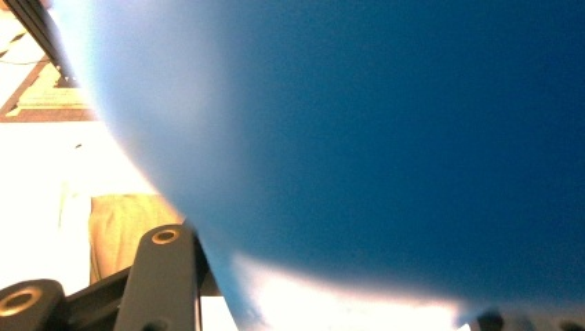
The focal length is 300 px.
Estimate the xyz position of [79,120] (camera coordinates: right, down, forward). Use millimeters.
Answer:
(-903, -189, 1261)

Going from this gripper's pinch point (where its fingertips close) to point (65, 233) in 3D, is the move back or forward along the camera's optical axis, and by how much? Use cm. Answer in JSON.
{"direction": "forward", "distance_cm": 19.1}

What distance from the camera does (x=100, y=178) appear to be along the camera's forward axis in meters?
1.069

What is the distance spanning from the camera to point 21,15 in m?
1.125

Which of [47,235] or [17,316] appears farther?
[47,235]

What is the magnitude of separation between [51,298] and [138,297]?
0.019 metres

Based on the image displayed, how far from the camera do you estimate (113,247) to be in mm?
323

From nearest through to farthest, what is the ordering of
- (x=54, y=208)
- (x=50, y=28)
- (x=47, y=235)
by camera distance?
1. (x=47, y=235)
2. (x=54, y=208)
3. (x=50, y=28)

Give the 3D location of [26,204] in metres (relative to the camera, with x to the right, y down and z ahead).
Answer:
(-0.262, 0.039, 0.293)

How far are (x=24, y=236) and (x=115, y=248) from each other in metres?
0.078

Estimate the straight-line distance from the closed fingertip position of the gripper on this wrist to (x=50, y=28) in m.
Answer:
1.562

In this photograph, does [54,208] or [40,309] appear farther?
[54,208]

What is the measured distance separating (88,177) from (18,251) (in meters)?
0.950

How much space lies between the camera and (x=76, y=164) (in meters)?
1.114

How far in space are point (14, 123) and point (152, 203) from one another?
1330 millimetres

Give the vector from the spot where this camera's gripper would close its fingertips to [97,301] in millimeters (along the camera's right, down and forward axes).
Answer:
(-54, 25, -43)

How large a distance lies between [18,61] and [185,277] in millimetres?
2022

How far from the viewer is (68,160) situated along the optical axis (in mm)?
1127

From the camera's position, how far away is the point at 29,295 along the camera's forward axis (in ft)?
0.205

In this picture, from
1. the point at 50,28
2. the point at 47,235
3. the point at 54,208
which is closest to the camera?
the point at 47,235

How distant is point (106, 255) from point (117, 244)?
1.5 cm

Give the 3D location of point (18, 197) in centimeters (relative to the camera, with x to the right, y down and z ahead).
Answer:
(-27.0, 3.2, 29.4)

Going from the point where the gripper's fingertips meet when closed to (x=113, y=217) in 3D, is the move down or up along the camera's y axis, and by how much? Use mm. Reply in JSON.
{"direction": "down", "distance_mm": 53}

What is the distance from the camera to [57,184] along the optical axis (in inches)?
13.46

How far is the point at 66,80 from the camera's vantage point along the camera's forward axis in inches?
53.66

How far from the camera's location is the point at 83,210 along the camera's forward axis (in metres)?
0.333
